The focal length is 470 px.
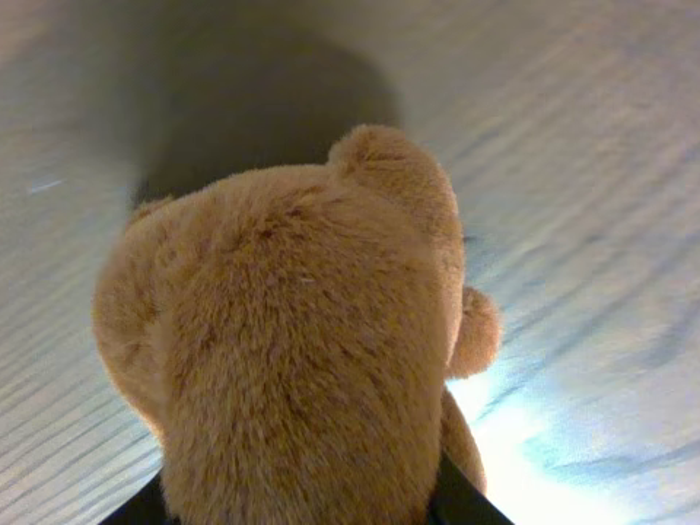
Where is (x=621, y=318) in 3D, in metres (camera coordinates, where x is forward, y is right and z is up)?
(0.151, 0.082, -0.017)

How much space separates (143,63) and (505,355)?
133 millimetres

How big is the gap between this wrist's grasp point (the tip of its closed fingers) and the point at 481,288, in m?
0.073

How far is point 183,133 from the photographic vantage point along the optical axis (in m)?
0.122

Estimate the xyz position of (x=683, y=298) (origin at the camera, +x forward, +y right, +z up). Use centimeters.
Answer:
(15.1, 10.0, -1.1)

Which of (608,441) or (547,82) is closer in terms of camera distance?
(547,82)

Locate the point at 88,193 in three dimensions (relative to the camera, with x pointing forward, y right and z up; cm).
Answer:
(12.4, -7.2, 1.9)

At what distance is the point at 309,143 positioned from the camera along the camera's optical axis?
126mm

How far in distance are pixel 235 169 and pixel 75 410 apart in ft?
0.307

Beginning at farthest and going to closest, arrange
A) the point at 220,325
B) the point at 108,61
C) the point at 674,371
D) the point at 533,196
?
the point at 674,371, the point at 533,196, the point at 108,61, the point at 220,325

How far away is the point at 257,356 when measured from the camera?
0.198 ft

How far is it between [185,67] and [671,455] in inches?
7.69

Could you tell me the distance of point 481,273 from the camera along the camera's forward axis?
142 millimetres

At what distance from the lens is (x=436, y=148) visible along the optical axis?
0.426 ft

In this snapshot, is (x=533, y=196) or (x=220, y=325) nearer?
(x=220, y=325)

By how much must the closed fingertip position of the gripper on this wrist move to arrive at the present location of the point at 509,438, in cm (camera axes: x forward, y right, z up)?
(6.6, 6.1, -2.3)

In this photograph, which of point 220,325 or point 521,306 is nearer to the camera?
point 220,325

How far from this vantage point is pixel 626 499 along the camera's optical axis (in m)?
0.172

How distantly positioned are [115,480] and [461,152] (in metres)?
0.151

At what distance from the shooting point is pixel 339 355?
0.062m

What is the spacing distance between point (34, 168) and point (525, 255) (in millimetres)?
140

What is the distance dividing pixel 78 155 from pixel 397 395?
10.8cm

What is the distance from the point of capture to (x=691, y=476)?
0.562 feet

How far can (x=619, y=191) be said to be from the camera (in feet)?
0.455

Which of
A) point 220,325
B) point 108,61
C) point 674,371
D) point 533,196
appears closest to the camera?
point 220,325

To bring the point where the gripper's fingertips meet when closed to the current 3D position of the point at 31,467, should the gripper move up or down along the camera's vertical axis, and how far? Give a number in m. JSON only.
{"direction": "down", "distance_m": 0.034}

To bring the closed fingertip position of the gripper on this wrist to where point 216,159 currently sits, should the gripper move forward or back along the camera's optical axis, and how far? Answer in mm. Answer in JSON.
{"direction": "forward", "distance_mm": 30}
